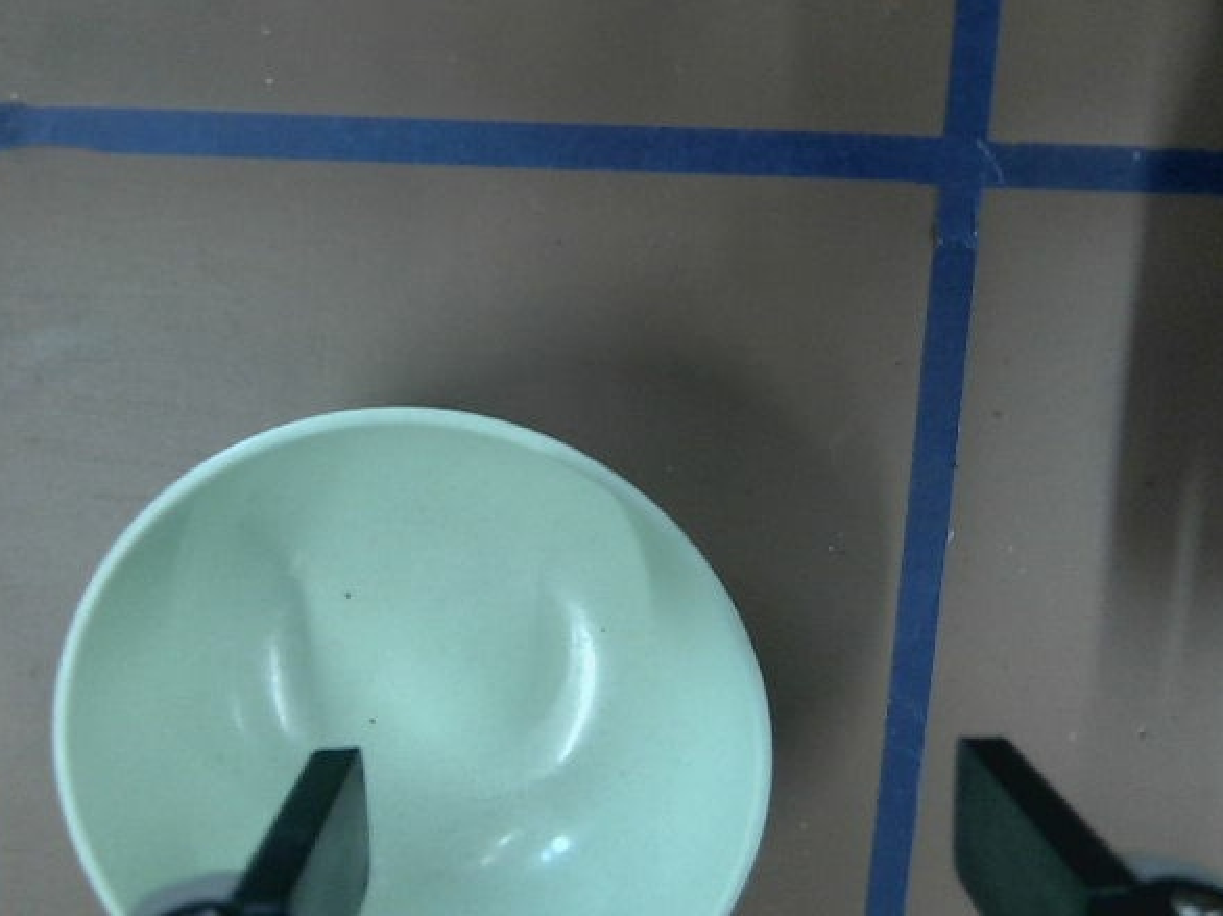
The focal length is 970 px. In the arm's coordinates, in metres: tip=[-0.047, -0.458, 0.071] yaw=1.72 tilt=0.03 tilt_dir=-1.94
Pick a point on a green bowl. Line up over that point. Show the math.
Green bowl: pixel (422, 587)
Going straight down, the gripper lands at: (643, 657)
Gap right in the picture ≈ -0.051 m
Gap up in the picture ≈ 0.012 m
Picture right, in the arm's axes = (cos(yaw), sin(yaw)) = (cos(1.72), sin(1.72)) = (-0.149, 0.989)
Picture up, in the arm's axes = (-sin(yaw), cos(yaw)) = (-0.989, -0.149)
Move = gap right × picture right + gap up × picture up = -0.051 × (-0.149, 0.989) + 0.012 × (-0.989, -0.149) = (-0.004, -0.052) m
Goal = tip + move = (-0.047, -0.458) + (-0.004, -0.052) = (-0.051, -0.510) m
Length of the move = √((-0.004)² + (-0.052)²) = 0.052 m
Lined up to begin with (within 0.02 m)? 0.052 ≥ 0.02, so no
